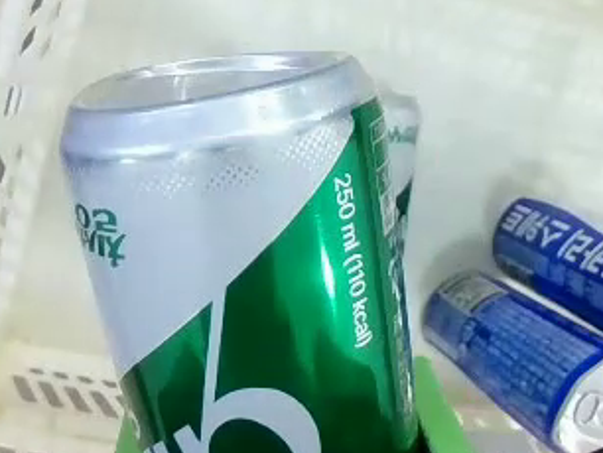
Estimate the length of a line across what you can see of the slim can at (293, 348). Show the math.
Real size ≈ 4.6 cm
Edges: (114, 359), (408, 342)
Size in the image = √((408 - 114)² + (359 - 342)²) = 294 px
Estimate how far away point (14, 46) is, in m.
0.192
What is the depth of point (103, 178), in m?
0.095
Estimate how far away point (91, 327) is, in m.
0.340
